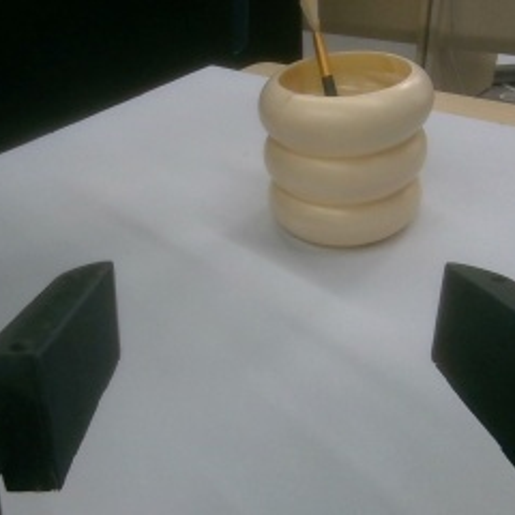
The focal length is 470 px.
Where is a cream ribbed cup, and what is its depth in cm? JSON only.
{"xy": [346, 144], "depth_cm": 25.2}
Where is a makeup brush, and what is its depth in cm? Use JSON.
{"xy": [318, 35], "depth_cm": 29.7}
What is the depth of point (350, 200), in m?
0.276
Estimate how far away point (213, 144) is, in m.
0.454
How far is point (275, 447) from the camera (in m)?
0.204
